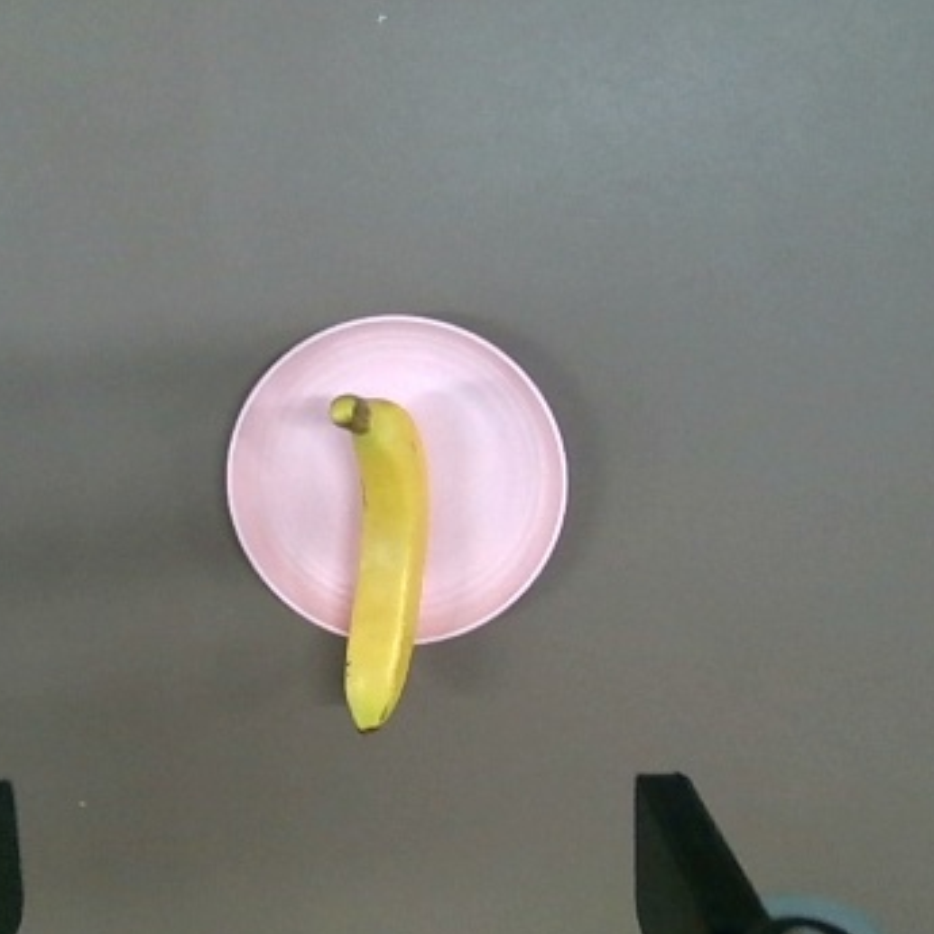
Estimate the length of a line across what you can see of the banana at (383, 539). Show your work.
Real size ≈ 17.5 cm
Endpoints: (377, 400), (392, 708)
Apparent size = sqrt((392 - 377)^2 + (708 - 400)^2) = 308 px
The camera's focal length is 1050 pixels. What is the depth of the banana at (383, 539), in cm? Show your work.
Distance = focal length * real size / apparent size = 1050 * 17.5 / 308 = 59.7 cm
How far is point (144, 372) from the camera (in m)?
0.62
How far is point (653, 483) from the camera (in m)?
0.62
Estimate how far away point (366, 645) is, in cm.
58.1
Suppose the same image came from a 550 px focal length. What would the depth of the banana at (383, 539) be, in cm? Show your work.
Distance = focal length * real size / apparent size = 550 * 17.5 / 308 = 31.2 cm
